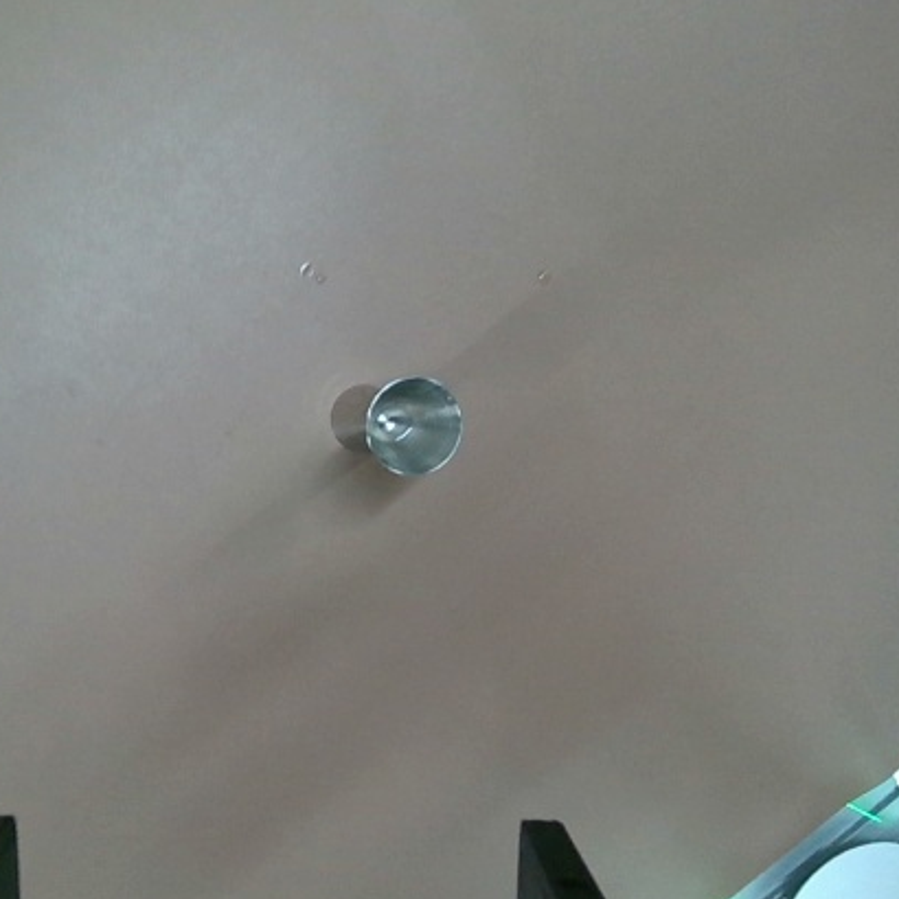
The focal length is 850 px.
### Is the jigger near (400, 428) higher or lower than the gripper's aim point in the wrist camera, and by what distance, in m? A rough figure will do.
Up 0.08m

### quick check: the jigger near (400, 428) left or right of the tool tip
Right

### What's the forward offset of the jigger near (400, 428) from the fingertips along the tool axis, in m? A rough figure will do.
0.26m

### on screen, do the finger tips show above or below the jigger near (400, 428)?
Below

